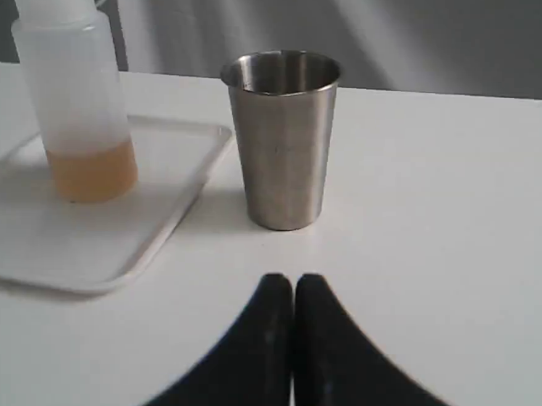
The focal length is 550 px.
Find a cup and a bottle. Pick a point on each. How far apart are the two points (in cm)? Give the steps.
Cup: pixel (280, 82), depth ≈ 46.7 cm
Bottle: pixel (61, 31), depth ≈ 40.5 cm
Gap across the image ≈ 16.1 cm
Depth gap = 46.7 − 40.5 = 6.2 cm
Straight-line distance = √(gap across the image² + depth gap²) = √(16.1² + 6.2²) = 17.3 cm
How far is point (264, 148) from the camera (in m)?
0.42
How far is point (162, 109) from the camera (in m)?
0.66
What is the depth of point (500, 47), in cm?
123.4
